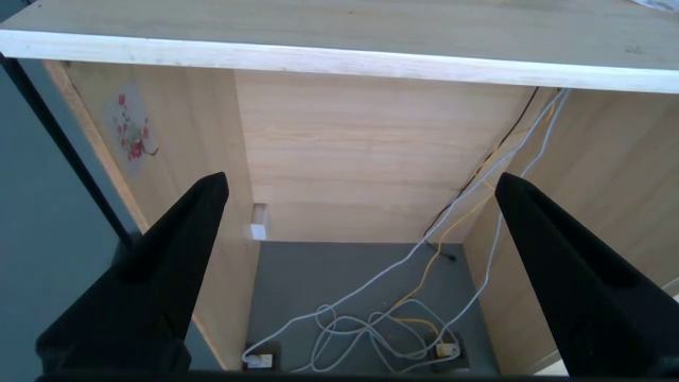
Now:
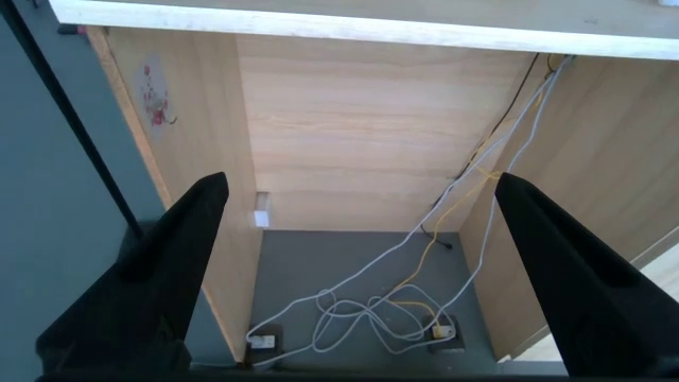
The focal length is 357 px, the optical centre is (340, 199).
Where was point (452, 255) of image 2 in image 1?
[456, 267]
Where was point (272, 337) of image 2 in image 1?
[269, 356]
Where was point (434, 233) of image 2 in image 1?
[438, 246]
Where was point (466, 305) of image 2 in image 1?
[471, 321]
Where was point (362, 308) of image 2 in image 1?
[363, 324]
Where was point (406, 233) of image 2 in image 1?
[411, 246]
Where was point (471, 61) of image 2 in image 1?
hidden
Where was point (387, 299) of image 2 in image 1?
[389, 315]
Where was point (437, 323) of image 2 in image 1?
[441, 341]
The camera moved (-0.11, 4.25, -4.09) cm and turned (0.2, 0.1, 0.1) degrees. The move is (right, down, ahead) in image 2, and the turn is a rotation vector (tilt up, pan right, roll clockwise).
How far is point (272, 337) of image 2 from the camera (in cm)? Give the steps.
In image 1: (269, 356)
Lens distortion: small
Corrected for the turn = (269, 356) rotated by (-0.2, -0.1, -0.1) degrees = (269, 358)
Disparity in y = 358 − 337 = 21 px
Pixels from centre = 358 − 199 = 159 px
Depth = (focal length × move down − pixels from centre × move ahead) ÷ disparity = (357 × 4.25 − 159 × (-4.09)) ÷ 21 = (1517.25 − (-650.31)) ÷ 21 = 2167.56 ÷ 21 = 103.2 cm
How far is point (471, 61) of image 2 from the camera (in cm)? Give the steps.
In image 1: hidden, so can't triangulate
Depth by eye ≈ 82.7 cm
